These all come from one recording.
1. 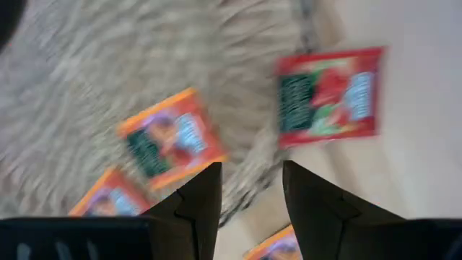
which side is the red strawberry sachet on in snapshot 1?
Right
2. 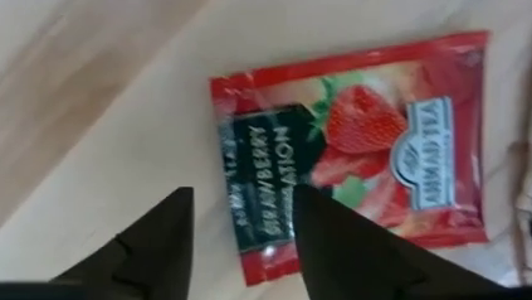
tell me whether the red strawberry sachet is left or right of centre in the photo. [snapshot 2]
Right
